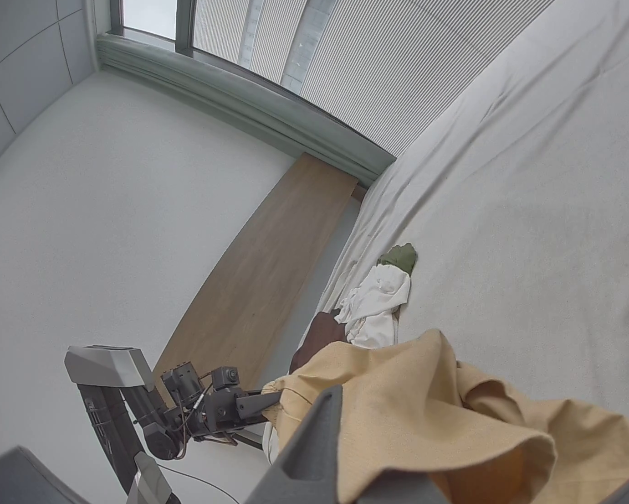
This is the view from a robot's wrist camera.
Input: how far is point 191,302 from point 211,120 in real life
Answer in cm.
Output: The distance is about 118.6 cm.
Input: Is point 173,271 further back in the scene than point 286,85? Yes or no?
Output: no
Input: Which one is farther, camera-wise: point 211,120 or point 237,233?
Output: I'd go with point 211,120.
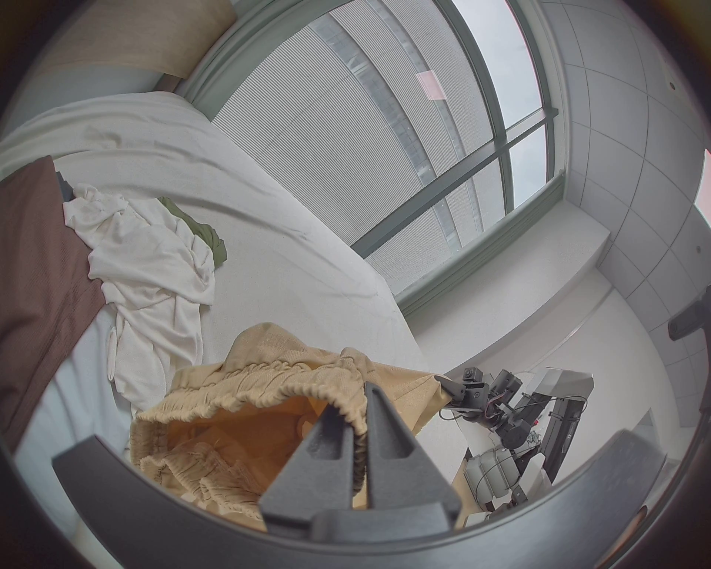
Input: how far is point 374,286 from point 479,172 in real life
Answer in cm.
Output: The distance is about 134.8 cm.
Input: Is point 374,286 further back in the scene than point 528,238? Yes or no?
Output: no
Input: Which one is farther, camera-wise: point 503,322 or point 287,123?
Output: I'd go with point 503,322.
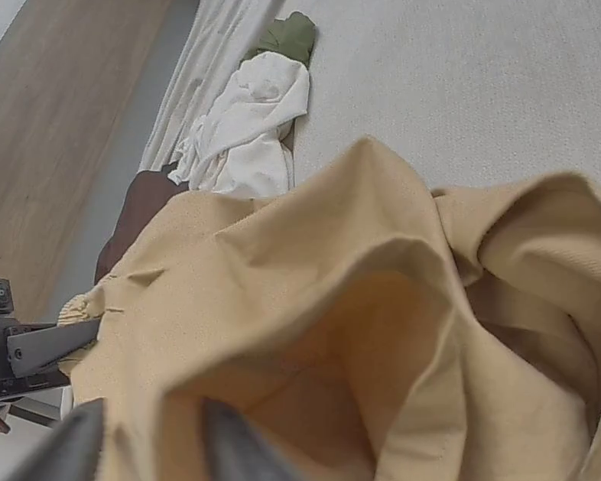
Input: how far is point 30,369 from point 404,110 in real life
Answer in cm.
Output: The distance is about 30.0 cm.
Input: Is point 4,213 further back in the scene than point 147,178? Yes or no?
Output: yes
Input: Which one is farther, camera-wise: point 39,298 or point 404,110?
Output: I'd go with point 39,298.
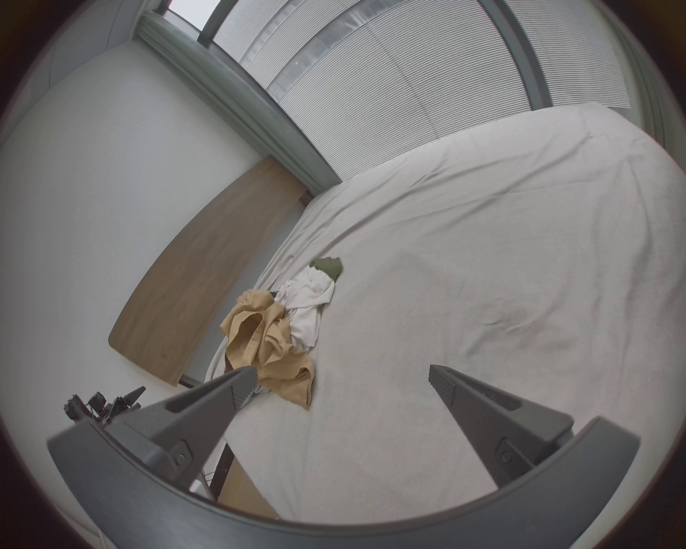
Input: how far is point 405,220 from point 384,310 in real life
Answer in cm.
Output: The distance is about 27.5 cm.
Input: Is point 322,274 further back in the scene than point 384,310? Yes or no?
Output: yes
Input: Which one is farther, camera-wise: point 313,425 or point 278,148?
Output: I'd go with point 278,148.
